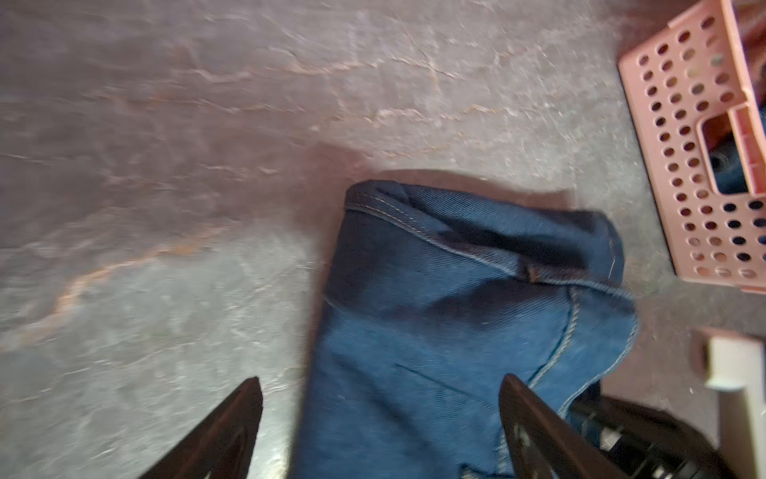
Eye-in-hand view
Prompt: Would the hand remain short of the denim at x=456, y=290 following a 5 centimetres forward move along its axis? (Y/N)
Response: Y

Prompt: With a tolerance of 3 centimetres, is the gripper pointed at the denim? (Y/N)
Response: N

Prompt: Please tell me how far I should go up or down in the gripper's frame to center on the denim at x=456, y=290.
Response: 2.3 centimetres down

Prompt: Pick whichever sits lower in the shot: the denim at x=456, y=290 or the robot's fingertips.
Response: the robot's fingertips

